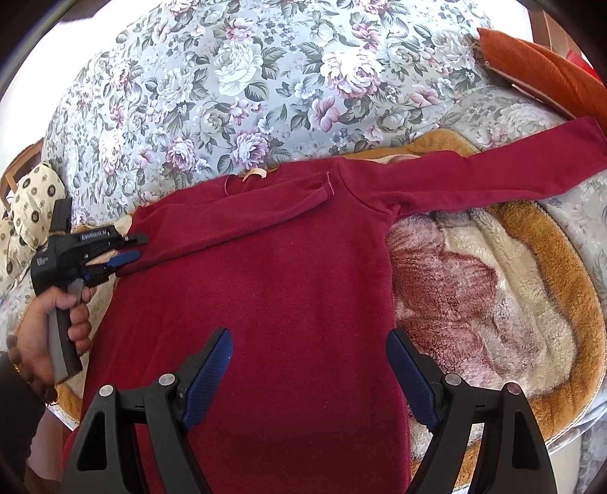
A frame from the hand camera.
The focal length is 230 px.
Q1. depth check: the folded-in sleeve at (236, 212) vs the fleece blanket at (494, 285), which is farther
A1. folded-in sleeve

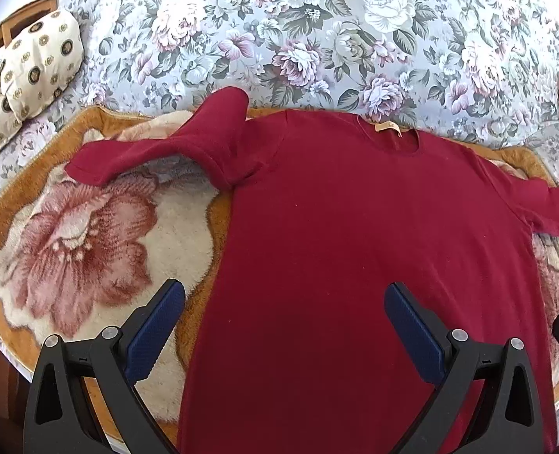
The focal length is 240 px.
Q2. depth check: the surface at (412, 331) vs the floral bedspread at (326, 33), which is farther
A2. floral bedspread at (326, 33)

